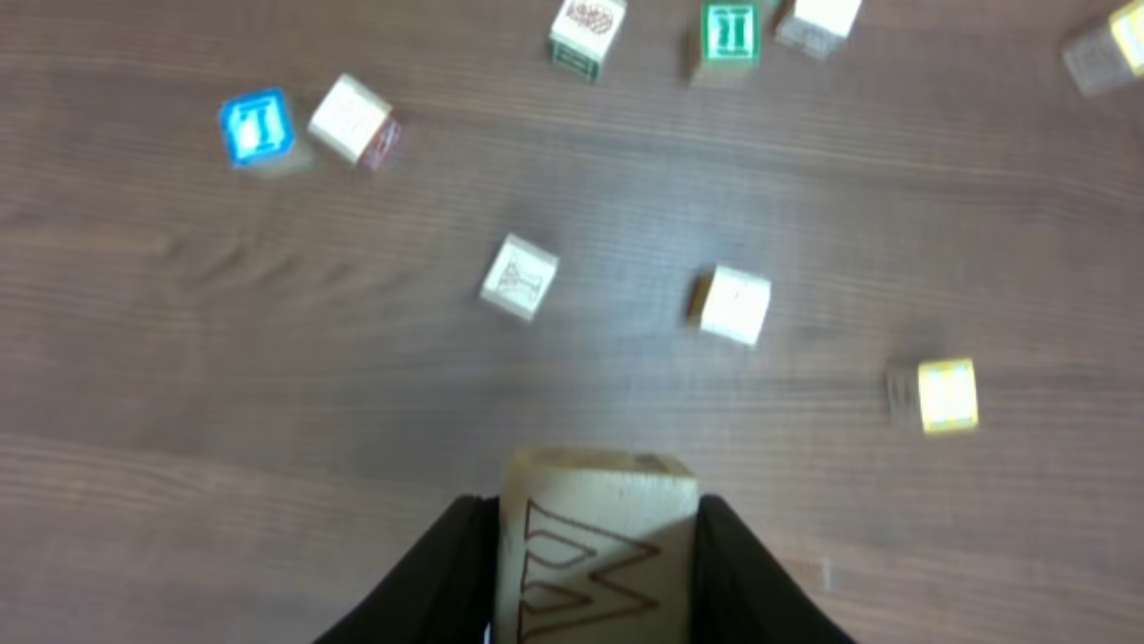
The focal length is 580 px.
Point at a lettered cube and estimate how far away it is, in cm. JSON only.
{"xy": [354, 126], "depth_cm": 29.4}
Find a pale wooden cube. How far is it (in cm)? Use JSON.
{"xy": [597, 507], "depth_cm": 8.4}
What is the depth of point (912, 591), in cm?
33.7
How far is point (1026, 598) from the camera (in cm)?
34.0
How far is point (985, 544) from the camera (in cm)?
33.8
